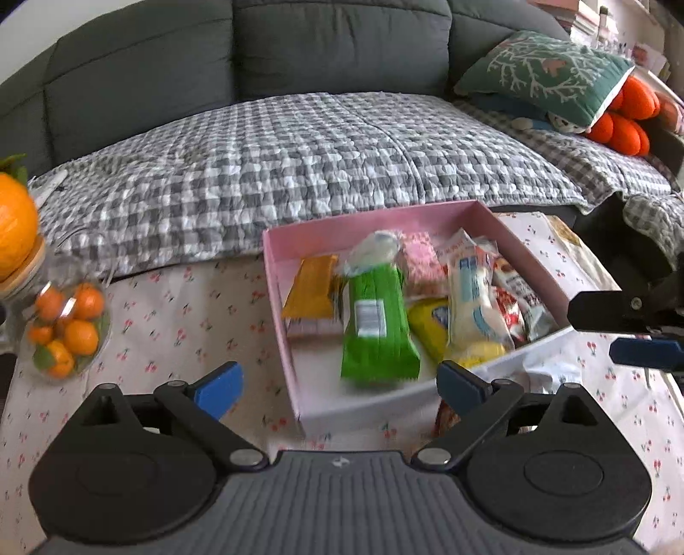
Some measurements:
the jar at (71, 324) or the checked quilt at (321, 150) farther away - The checked quilt
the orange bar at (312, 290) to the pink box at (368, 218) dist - 10.7 centimetres
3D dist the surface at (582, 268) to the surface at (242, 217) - 42.2 centimetres
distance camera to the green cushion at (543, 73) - 45.9 centimetres
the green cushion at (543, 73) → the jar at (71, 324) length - 90.1 centimetres
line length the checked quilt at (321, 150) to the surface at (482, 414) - 36.9 centimetres
